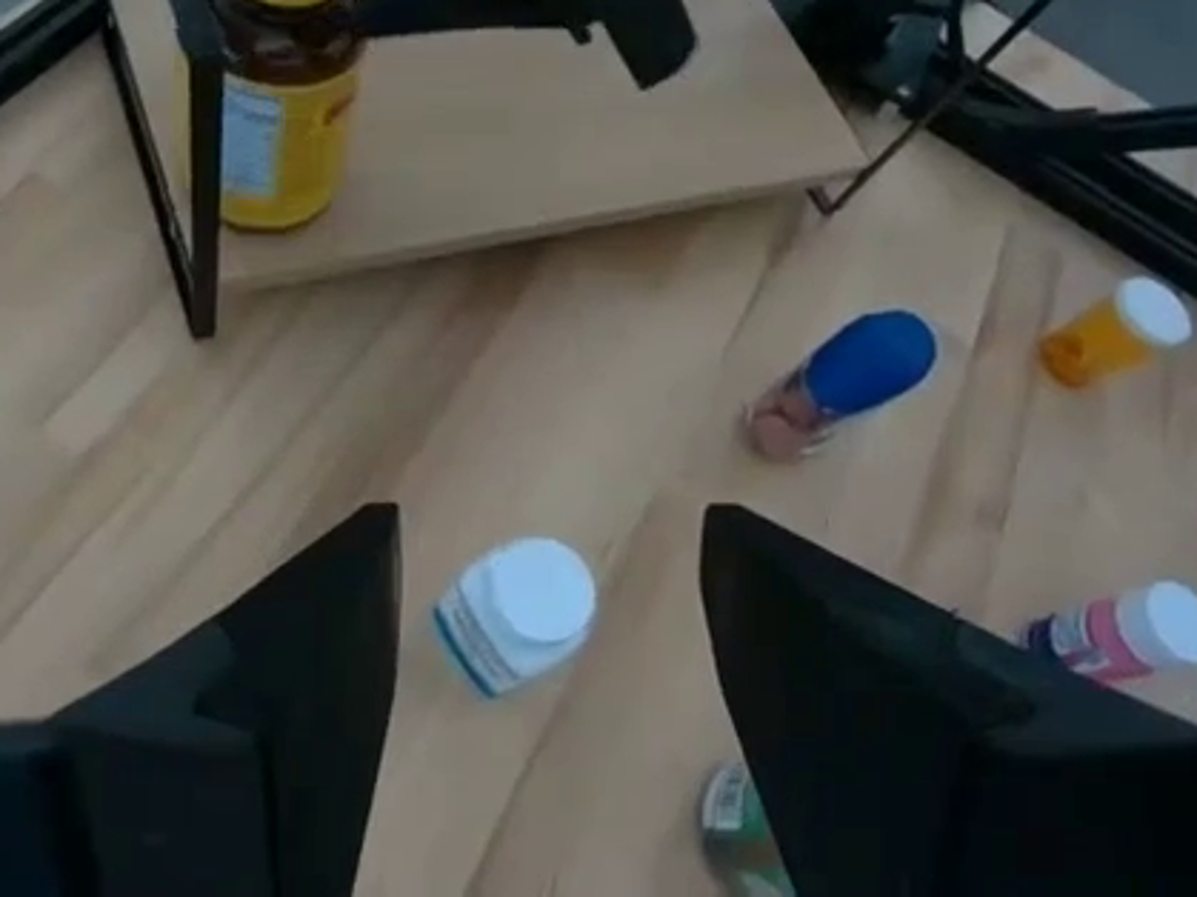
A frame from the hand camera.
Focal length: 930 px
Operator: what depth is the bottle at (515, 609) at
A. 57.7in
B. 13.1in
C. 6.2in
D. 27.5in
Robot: B.
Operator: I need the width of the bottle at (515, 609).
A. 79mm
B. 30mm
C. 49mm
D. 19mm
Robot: C.
